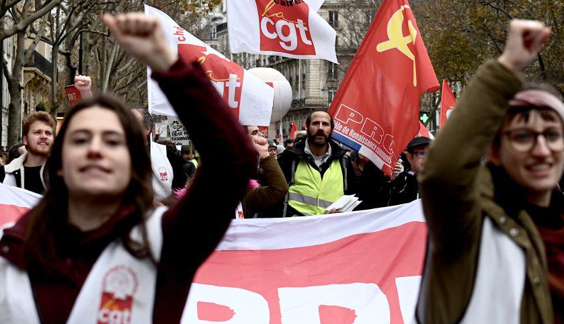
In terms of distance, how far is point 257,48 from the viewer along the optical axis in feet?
32.5

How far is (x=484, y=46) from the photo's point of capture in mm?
38675

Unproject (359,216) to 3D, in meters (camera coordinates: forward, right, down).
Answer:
(6.99, 0.47, 0.34)

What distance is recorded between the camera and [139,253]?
2.77m

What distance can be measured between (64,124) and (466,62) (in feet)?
118

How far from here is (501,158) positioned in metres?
3.03

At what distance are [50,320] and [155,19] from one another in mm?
769

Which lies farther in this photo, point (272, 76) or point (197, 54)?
point (272, 76)

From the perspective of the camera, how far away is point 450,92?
12.2 metres

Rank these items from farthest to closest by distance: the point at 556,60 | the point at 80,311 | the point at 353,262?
the point at 556,60 > the point at 353,262 > the point at 80,311

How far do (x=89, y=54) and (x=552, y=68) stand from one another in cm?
1598

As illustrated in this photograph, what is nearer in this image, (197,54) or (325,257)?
(325,257)

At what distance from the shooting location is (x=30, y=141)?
680 centimetres

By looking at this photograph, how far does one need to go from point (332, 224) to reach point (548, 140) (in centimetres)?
401

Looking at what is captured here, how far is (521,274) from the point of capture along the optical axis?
284 centimetres

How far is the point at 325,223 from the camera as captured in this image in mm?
6958

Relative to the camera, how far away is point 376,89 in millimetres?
9229

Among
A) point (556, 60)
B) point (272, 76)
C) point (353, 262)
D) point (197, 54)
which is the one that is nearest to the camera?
point (353, 262)

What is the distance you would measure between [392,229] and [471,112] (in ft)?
13.7

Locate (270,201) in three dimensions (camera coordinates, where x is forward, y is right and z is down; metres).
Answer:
(7.63, -0.08, 0.27)

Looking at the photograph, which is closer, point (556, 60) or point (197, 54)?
point (197, 54)

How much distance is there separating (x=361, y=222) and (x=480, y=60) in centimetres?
3453

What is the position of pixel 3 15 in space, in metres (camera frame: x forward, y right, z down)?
(20.30, -4.93, -2.59)
